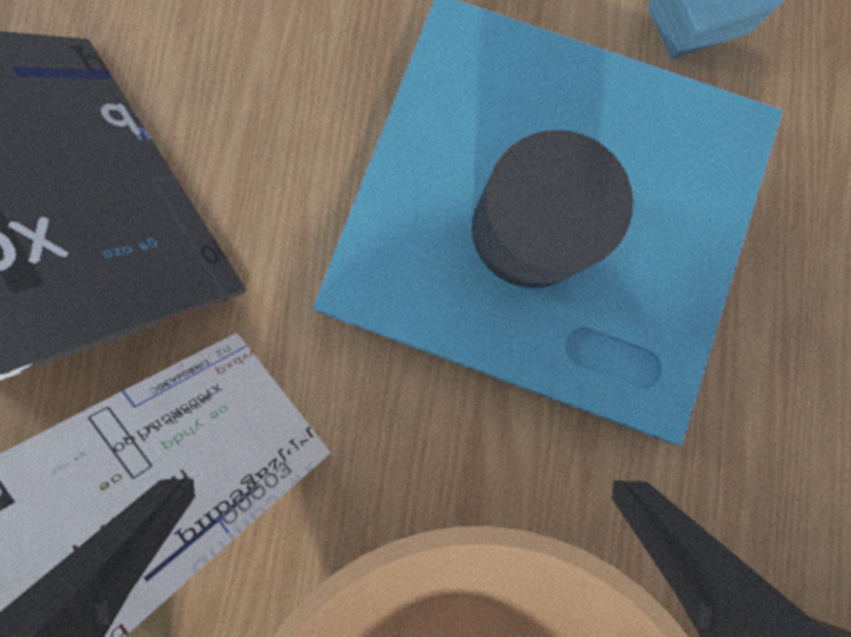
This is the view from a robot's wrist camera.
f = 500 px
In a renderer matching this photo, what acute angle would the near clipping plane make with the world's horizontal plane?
5°
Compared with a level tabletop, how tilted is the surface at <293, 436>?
45°
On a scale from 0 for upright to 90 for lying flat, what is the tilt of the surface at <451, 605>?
89°
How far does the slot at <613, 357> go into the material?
0.4 cm
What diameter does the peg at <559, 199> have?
4.5 cm
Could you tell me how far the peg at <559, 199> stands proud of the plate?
3.4 cm
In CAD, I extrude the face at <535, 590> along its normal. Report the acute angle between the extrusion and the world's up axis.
52°
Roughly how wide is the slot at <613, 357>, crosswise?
1.4 cm
